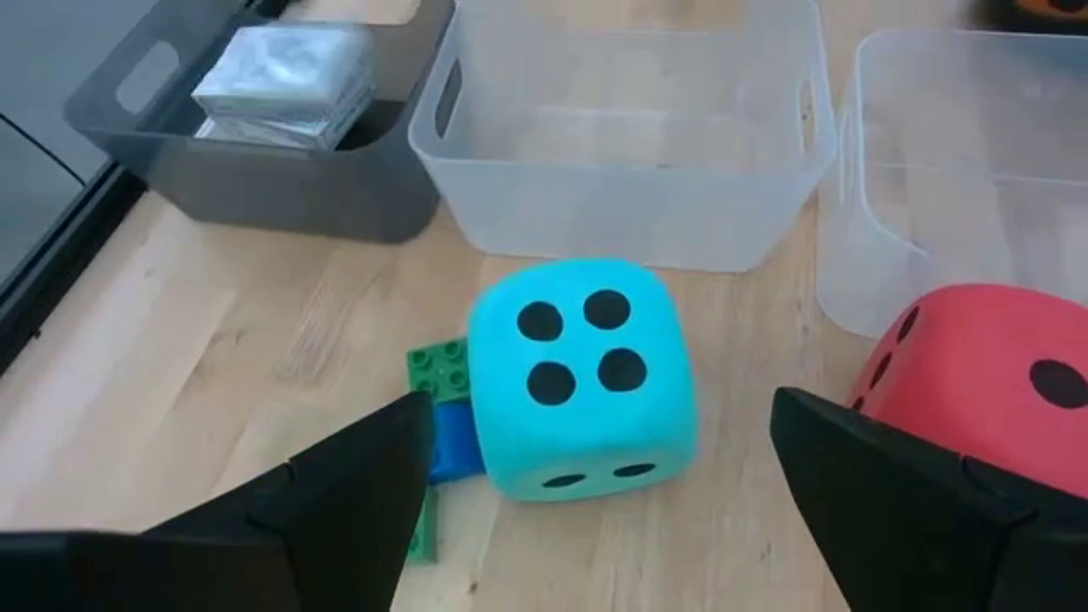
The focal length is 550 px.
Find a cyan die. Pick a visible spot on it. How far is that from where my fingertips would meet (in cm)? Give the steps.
Where the fingertips would meet: pixel (599, 407), depth ≈ 11.0 cm
Cyan die: pixel (578, 400), depth ≈ 19.2 cm
Ahead = object depth - fingertip depth = 19.2 - 11.0 = 8.2 cm
Right of the fingertips ≈ 0.0 cm
Down from the fingertips ≈ 1.2 cm
Total distance = √(ahead² + right² + down²) = √(8.2² + 0.0² + 1.2²) = 8.3 cm
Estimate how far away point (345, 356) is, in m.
0.30
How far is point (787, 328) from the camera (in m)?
0.29
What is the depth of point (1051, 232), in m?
0.30
